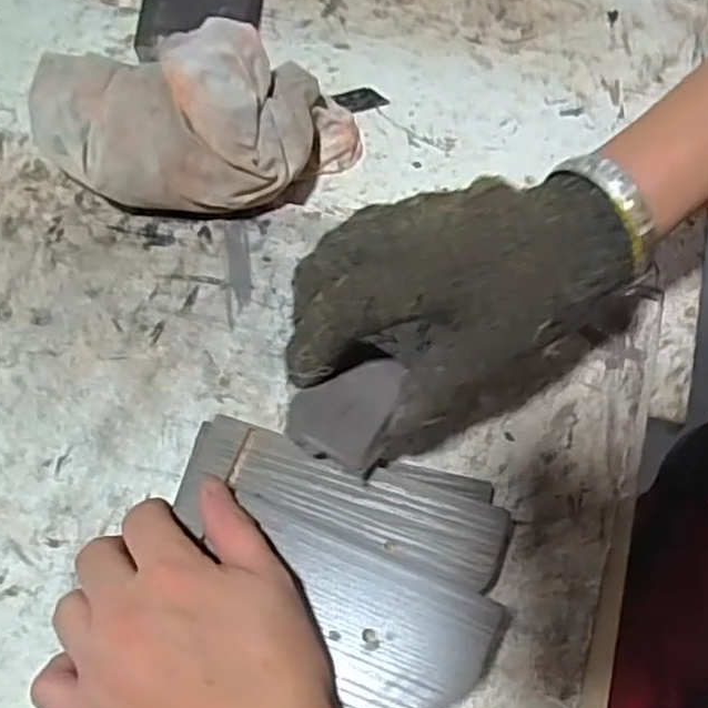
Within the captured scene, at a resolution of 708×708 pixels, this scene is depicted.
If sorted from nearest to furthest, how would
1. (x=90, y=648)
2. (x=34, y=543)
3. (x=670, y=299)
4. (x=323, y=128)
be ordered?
(x=90, y=648) → (x=34, y=543) → (x=670, y=299) → (x=323, y=128)

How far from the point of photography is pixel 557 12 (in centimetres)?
52.1

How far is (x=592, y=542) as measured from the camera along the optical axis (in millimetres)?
339

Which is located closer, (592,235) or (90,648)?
(90,648)

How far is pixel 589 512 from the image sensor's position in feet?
1.14

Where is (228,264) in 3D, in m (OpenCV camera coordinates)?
(-0.069, -0.048, 0.423)

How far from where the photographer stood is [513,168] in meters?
0.47

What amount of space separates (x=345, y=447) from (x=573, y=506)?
0.12 m

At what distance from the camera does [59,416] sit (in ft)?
1.27

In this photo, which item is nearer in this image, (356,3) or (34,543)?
(34,543)

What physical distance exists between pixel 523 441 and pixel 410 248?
0.434 ft

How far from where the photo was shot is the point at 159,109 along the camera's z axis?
407 millimetres

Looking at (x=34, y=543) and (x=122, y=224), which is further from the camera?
(x=122, y=224)

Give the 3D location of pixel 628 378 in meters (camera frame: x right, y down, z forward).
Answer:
(0.148, 0.014, 0.377)

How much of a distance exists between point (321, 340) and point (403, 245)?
0.05m

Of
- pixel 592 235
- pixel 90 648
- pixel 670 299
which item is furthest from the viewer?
pixel 670 299

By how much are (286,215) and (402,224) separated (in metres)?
0.15

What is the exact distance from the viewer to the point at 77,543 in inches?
14.05

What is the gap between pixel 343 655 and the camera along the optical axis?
28.0cm

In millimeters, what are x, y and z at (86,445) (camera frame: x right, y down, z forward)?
(-135, 48, 378)

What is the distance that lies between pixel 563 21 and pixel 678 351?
25.8cm

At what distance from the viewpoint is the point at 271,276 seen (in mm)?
419

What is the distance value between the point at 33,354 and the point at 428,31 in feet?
1.09
